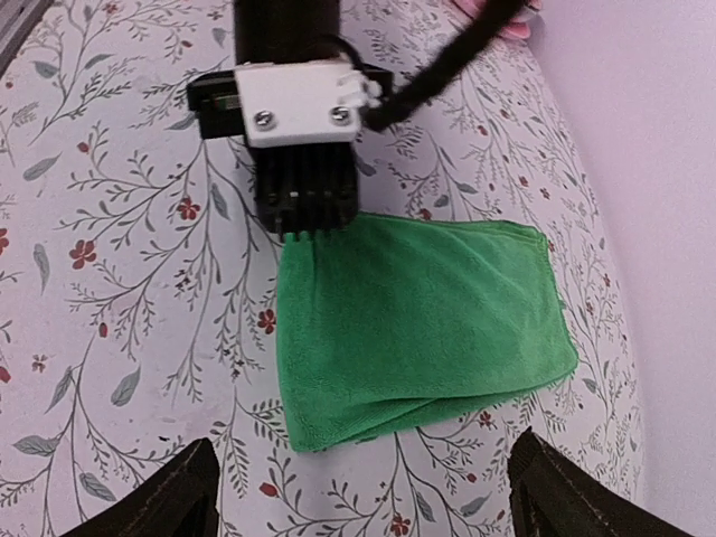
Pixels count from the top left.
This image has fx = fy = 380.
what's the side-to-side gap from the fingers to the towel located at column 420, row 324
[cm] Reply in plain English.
With respect to the gripper tips, the lateral displacement of the towel located at column 420, row 324 is 4.2 cm right.
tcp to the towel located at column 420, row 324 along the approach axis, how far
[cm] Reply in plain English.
Moving straight along its axis, the tool tip reaches the level of the towel located at column 420, row 324 after 15.9 cm.
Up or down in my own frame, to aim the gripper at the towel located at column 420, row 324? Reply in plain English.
In the end effector's frame, the vertical direction toward the towel located at column 420, row 324 is down.
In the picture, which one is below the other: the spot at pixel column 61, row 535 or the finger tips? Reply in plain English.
In the picture, the spot at pixel column 61, row 535 is below the finger tips.
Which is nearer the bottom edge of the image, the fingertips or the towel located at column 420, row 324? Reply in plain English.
The fingertips are nearer the bottom of the image than the towel located at column 420, row 324.
